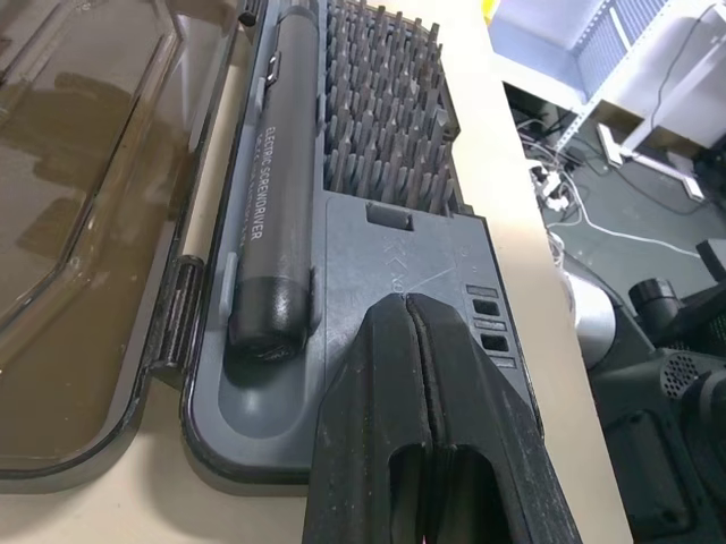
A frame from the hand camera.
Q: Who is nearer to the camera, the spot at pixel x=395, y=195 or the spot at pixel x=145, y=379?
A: The spot at pixel x=145, y=379.
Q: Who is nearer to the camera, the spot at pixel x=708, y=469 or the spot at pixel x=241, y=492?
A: The spot at pixel x=241, y=492.
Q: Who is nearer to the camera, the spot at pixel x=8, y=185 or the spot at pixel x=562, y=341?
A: The spot at pixel x=8, y=185.
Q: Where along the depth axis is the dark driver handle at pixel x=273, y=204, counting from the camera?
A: 4.2 inches.
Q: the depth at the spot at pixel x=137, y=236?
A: 4.5 inches.
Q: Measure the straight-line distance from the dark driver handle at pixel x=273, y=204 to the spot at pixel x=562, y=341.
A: 4.2 inches.
